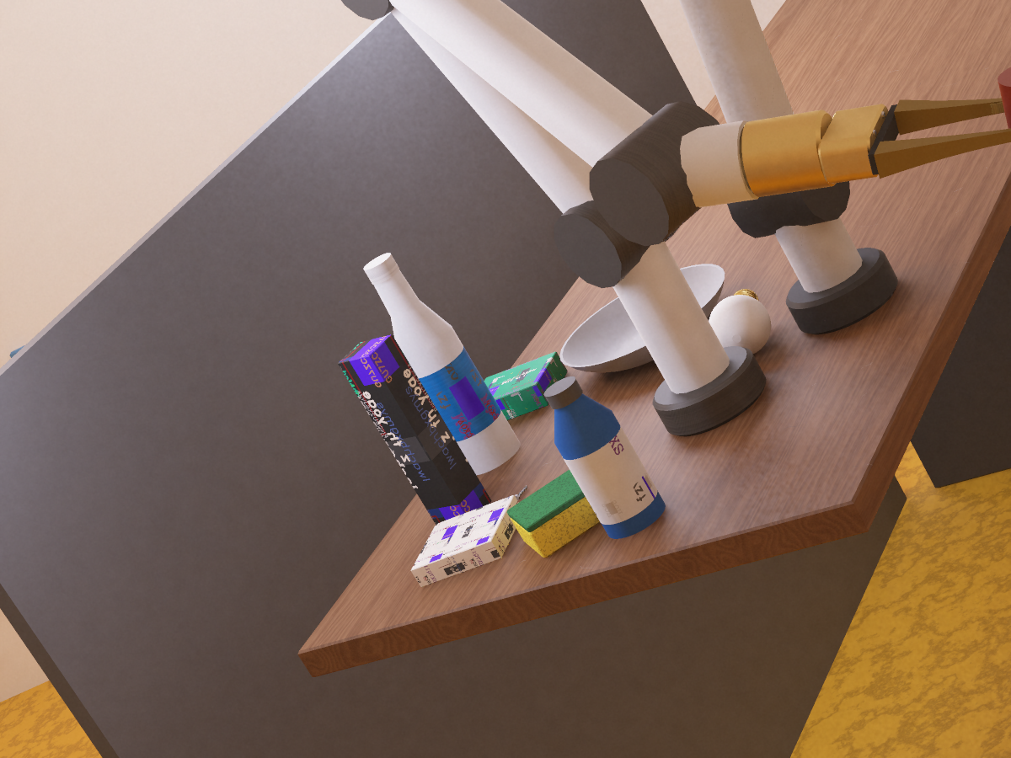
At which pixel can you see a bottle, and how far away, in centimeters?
(602, 461), 201.2 centimeters

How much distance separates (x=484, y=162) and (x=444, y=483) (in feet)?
3.275

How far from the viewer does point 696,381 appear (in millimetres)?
2151

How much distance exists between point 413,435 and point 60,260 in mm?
2794

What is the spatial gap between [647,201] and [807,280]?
458 millimetres

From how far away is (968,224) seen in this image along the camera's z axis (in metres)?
2.270

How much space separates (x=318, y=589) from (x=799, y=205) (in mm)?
788

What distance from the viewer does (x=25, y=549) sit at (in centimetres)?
231.9

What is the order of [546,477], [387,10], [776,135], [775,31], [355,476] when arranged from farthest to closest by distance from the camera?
[775,31]
[355,476]
[546,477]
[387,10]
[776,135]

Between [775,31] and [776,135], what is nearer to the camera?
[776,135]

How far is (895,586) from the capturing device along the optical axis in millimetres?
3669

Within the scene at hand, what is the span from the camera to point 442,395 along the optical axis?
2.323 m

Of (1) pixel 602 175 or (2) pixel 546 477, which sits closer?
(1) pixel 602 175

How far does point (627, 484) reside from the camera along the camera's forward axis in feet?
6.632

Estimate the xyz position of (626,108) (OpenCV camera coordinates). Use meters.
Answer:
(0.093, -0.208, 1.851)

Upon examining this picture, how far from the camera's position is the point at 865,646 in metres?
3.553

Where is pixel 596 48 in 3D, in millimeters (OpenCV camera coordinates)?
(131, -478, 3484)

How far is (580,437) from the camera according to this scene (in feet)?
6.581
